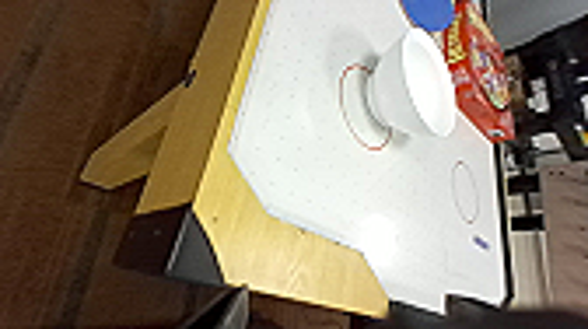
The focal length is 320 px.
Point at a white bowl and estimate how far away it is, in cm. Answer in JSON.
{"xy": [414, 106], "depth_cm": 37.8}
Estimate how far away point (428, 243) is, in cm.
51.4
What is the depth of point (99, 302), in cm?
83.6
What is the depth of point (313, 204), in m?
0.35
